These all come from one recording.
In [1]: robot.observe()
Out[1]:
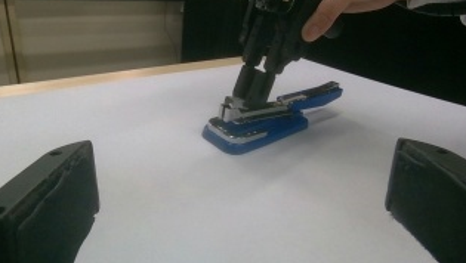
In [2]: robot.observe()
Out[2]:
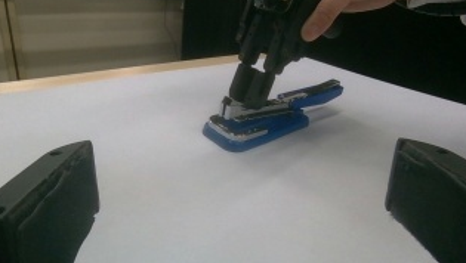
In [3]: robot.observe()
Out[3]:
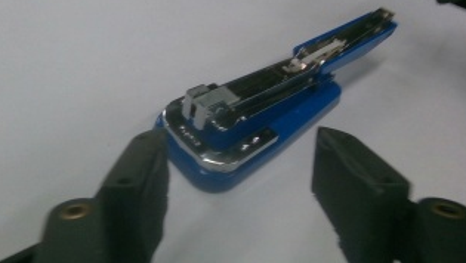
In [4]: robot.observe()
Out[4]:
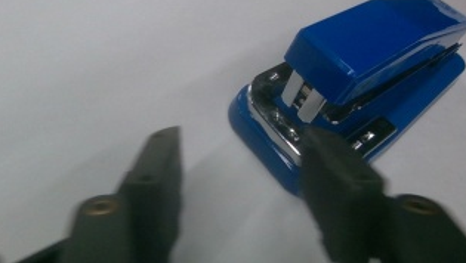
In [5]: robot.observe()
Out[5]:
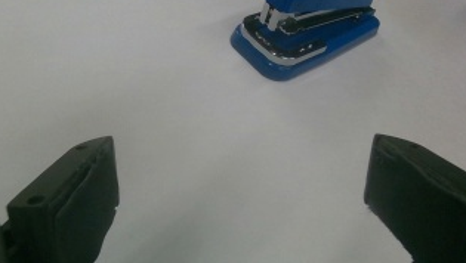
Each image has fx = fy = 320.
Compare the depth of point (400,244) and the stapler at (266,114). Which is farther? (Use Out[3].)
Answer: the stapler at (266,114)
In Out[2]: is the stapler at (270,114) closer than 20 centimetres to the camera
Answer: no
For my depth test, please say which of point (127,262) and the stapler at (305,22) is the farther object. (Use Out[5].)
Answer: the stapler at (305,22)
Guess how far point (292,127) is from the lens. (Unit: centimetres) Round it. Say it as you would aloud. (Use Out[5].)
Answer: twenty centimetres
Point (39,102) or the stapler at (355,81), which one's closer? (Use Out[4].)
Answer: the stapler at (355,81)
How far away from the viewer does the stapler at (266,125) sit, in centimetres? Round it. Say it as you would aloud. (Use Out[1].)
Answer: thirty-six centimetres
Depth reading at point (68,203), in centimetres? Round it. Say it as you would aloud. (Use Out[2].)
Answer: seven centimetres
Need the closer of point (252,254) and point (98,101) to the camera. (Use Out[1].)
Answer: point (252,254)
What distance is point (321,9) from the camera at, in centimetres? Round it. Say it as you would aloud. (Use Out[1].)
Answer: thirty-one centimetres
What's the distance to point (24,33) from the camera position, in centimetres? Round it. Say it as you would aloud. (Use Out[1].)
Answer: one hundred twenty-two centimetres
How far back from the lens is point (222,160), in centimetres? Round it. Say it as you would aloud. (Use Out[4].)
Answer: thirteen centimetres
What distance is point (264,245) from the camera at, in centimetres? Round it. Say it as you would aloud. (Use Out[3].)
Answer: fifteen centimetres
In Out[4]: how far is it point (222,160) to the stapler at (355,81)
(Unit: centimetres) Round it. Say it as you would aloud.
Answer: six centimetres
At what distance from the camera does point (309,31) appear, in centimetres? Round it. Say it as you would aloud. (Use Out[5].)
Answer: twenty-four centimetres
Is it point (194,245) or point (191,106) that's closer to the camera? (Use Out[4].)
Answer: point (194,245)
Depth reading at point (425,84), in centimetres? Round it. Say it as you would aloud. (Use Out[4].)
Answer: sixteen centimetres
